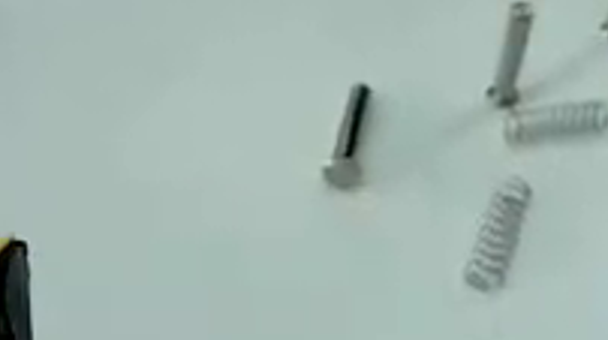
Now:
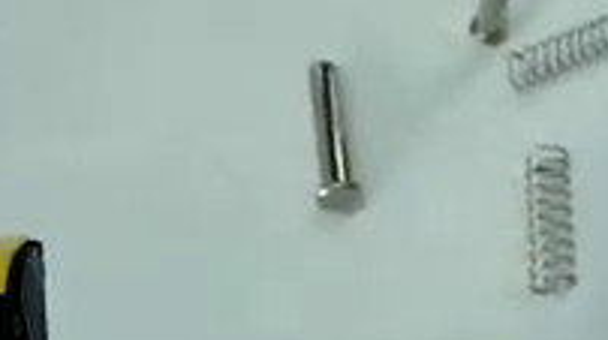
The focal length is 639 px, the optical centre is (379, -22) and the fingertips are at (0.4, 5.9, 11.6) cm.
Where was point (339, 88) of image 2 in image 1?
[369, 108]
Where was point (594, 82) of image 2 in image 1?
[576, 151]
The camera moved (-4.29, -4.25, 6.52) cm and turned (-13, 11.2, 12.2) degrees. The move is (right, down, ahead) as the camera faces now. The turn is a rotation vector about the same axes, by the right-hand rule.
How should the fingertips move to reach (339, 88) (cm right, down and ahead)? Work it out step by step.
In image 1: (369, 108)
Lens distortion: small
Corrected for the turn = (369, 108) rotated by (13, -11.2, -12.2) degrees = (257, -25)
Disparity in y = -25 − 88 = -113 px
Pixels from centre = -25 − (-22) = -3 px
Depth = (focal length × move down − pixels from centre × move ahead) / disparity = (639 × (-4.25) − (-3) × 6.52) / (-113) = (-2715.75 − (-19.56)) / (-113) = -2696.19 / (-113) = 23.9 cm
Right of the camera = (x − centre x) × depth / focal length = (339 − 379) × 23.9 / 639 = -1.5 cm
Down from the camera = (y − centre y) × depth / focal length = (88 − (-22)) × 23.9 / 639 = 4.1 cm
From the fingertips = (right, down, depth) − fingertips = (-1.5, 4.1, 23.9) − (0.4, 5.9, 11.6) = (-1.9, -1.8, 12.3) cm
Between the fingers? no
